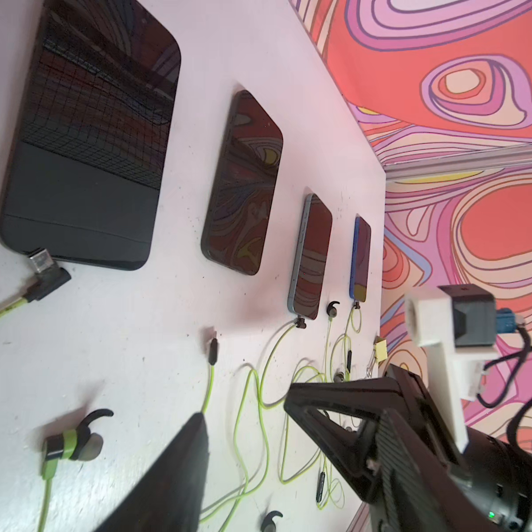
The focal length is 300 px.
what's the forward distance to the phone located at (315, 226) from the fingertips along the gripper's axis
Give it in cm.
30.9 centimeters
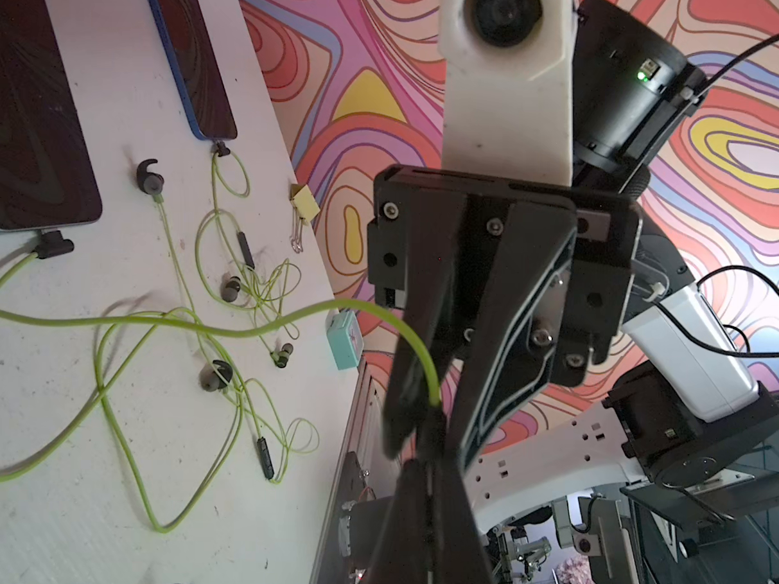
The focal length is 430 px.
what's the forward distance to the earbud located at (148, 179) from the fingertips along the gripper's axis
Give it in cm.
22.4 centimeters
